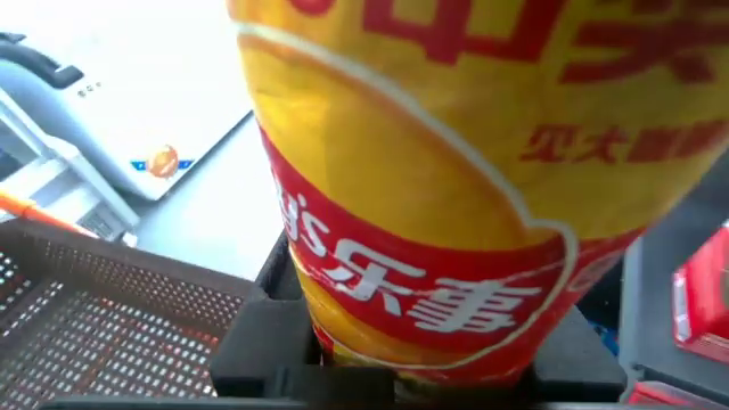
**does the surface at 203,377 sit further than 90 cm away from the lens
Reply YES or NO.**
NO.

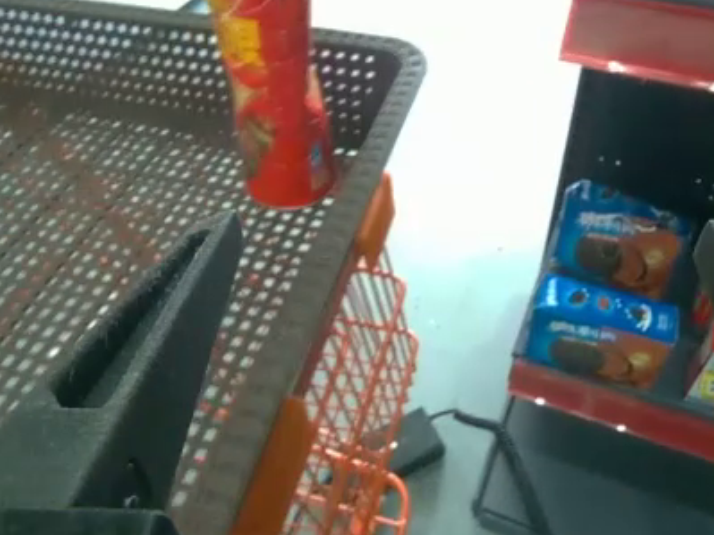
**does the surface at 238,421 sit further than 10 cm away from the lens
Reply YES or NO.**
YES.

